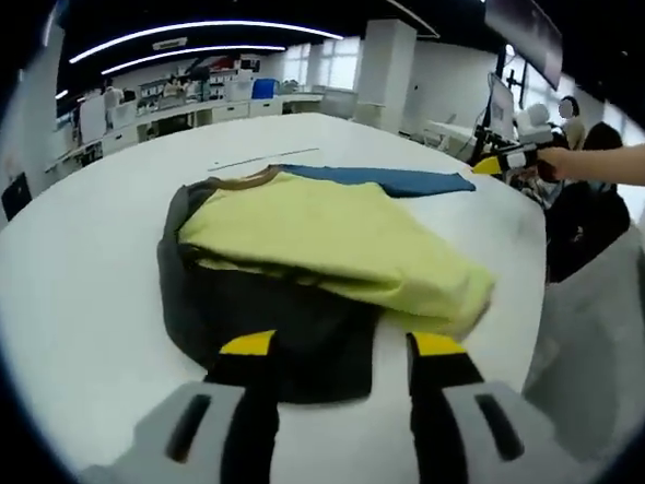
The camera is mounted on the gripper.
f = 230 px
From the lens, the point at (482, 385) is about 0.055 metres away.
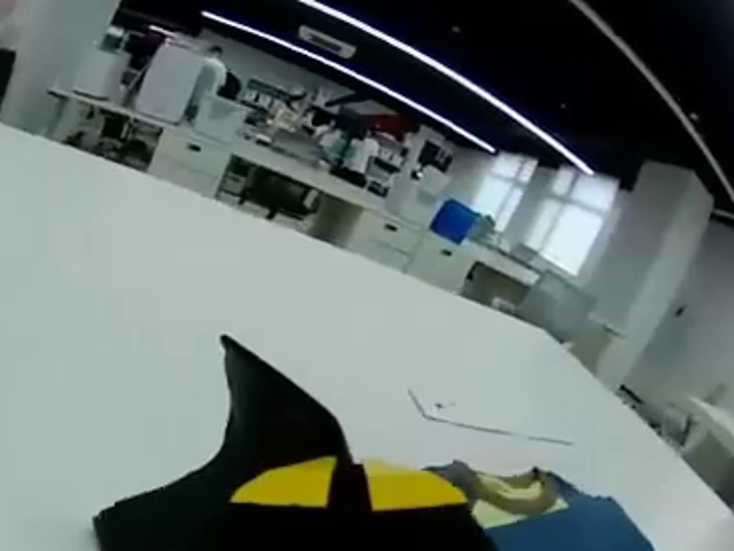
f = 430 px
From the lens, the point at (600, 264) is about 4.459 metres away.
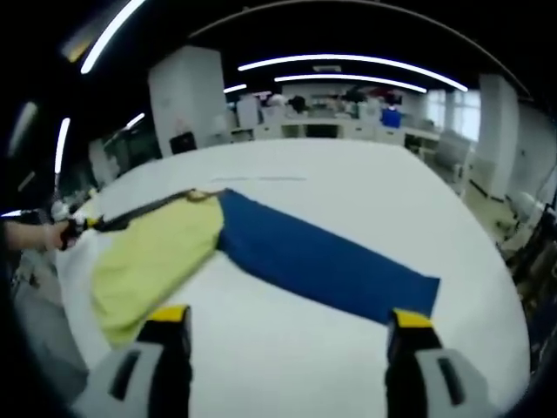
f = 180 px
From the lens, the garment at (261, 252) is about 0.245 metres away.
